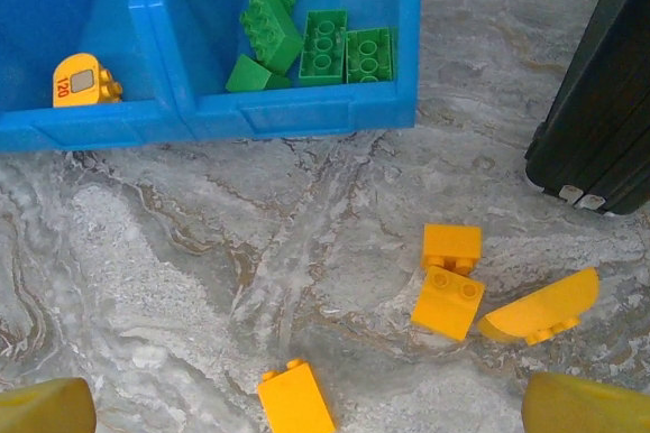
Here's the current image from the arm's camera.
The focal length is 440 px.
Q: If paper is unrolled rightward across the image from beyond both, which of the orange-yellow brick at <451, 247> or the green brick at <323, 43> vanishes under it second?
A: the orange-yellow brick
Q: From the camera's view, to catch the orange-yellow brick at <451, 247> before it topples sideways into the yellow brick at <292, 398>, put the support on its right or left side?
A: left
